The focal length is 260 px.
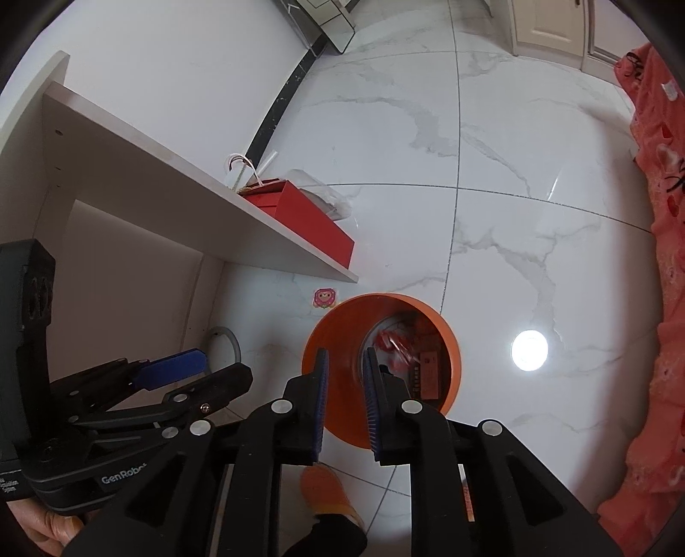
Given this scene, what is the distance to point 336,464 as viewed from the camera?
579 millimetres

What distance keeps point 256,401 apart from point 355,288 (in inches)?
17.94

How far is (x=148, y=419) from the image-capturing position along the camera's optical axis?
77mm

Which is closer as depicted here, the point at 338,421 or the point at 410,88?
the point at 338,421

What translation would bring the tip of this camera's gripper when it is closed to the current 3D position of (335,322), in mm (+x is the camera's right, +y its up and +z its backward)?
(-10, -15, -282)

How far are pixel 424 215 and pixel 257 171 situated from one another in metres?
0.422

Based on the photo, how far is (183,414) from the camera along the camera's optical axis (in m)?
0.088

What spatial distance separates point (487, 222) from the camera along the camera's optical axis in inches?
21.82

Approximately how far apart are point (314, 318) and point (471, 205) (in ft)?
1.663

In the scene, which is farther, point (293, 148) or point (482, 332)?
point (293, 148)

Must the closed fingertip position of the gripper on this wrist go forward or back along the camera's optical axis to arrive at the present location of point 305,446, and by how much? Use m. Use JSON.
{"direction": "back", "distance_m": 0.062}

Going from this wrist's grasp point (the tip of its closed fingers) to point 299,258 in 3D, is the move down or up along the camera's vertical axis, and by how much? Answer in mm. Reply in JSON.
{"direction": "up", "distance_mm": 101}

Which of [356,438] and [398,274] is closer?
[356,438]

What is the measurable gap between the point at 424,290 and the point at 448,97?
2.250 feet

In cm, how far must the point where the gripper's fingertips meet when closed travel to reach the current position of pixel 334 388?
34.2

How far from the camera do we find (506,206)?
53.9 centimetres

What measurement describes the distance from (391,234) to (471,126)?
0.447 m

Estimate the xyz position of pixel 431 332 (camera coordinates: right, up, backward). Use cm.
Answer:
(18.8, -9.0, -52.7)

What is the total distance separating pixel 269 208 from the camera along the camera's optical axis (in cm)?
43.1

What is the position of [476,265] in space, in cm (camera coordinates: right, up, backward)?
(31.0, 5.5, -55.0)

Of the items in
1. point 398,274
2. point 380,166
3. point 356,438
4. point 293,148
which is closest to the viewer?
point 356,438

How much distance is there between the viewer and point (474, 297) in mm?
538

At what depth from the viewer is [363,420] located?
40.6 cm

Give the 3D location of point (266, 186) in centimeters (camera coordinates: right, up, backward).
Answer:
(-14.3, 19.6, -45.9)

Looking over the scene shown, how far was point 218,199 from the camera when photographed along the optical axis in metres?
0.289

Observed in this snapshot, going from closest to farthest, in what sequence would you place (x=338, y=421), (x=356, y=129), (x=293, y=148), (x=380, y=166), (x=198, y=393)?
1. (x=198, y=393)
2. (x=338, y=421)
3. (x=380, y=166)
4. (x=356, y=129)
5. (x=293, y=148)

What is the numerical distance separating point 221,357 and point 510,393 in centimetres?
85.3
